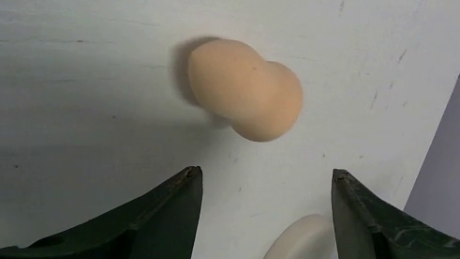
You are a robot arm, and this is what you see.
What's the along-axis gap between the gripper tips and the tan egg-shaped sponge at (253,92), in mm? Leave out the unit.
28
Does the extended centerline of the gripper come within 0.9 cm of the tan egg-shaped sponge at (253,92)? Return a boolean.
False
